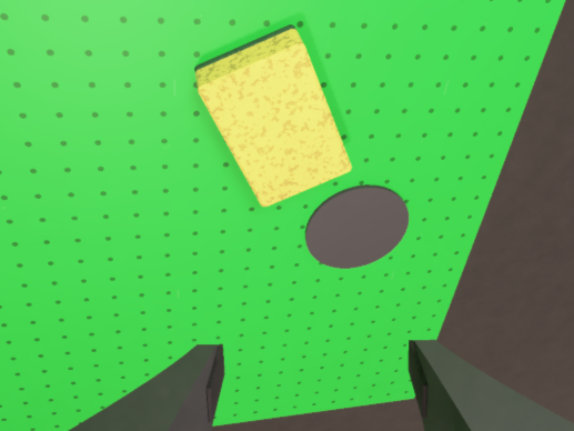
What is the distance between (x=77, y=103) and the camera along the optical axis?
414 millimetres

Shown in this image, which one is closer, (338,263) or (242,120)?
(242,120)

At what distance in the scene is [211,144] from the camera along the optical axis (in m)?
0.455

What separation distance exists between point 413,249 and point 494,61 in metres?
0.190

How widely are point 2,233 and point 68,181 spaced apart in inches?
2.69

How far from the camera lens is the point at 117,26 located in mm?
385

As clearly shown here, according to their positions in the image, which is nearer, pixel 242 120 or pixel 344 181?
pixel 242 120

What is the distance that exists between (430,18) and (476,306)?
1.773 metres

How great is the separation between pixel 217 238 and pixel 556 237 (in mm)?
1659

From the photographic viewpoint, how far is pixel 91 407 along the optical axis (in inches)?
24.63

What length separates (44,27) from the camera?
1.239ft

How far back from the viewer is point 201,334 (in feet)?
1.932

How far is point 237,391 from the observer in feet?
2.162

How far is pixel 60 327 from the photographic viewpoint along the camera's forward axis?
0.545m

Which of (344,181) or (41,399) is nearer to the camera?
(344,181)

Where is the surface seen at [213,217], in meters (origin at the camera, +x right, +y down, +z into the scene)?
(-0.058, 0.001, 0.499)

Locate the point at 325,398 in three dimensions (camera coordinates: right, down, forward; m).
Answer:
(0.044, 0.205, 0.702)
